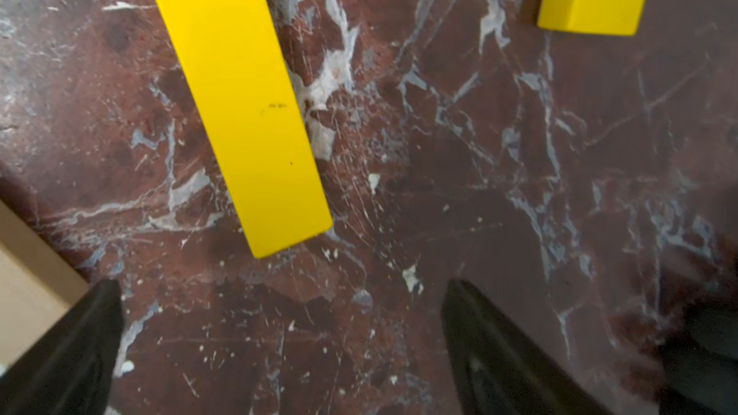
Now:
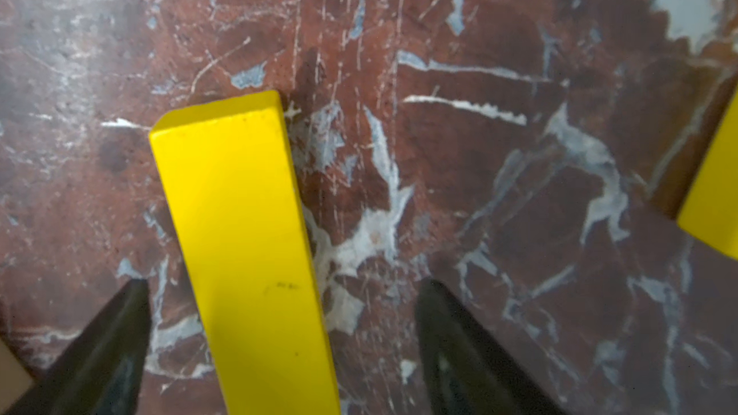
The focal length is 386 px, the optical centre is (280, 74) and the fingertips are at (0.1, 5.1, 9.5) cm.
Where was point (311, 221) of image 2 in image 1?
[287, 64]
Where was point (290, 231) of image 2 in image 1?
[274, 57]
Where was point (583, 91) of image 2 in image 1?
out of view
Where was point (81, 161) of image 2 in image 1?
[89, 45]
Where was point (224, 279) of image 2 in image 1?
[228, 107]
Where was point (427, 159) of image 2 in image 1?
[365, 2]
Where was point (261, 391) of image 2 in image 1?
[268, 203]
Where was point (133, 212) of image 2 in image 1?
[140, 84]
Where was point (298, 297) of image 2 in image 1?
[286, 113]
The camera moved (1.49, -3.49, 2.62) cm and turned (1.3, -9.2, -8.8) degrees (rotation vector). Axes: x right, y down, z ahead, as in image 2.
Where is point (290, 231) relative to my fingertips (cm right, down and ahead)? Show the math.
Same point in image 1: (274, 57)
Lens distortion: small
With the camera's turn undone = (274, 57) rotated by (-1.3, 9.2, 8.8) degrees = (338, 70)
Shift in y = 70 - 231 = -161 px
Pixels from centre = 70 - 74 = -4 px
Depth = (focal length * move down - pixels from centre * move ahead) / shift = (386 * (-3.49) - (-4) * 2.62) / (-161) = (-1347.14 - (-10.48)) / (-161) = -1336.66 / (-161) = 8.3 cm
Right of the camera ~ 0.2 cm
Down from the camera ~ 3.2 cm
From the fingertips = (right, down, depth) - fingertips = (0.2, 3.2, 8.3) - (0.1, 5.1, 9.5) = (0.1, -1.9, -1.2) cm
Between the fingers? no
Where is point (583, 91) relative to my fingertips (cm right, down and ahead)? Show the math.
Same point in image 1: out of view, so can't triangulate
Depth by eye ~ 9.7 cm
Right of the camera = (x - centre x) * depth / focal length = (583 - 280) * 9.7 / 386 = 7.6 cm
Down from the camera = (y - centre y) * depth / focal length = (91 - 74) * 9.7 / 386 = 0.4 cm
From the fingertips = (right, down, depth) - fingertips = (7.6, 0.4, 9.7) - (0.1, 5.1, 9.5) = (7.5, -4.7, 0.2) cm
Between the fingers? no
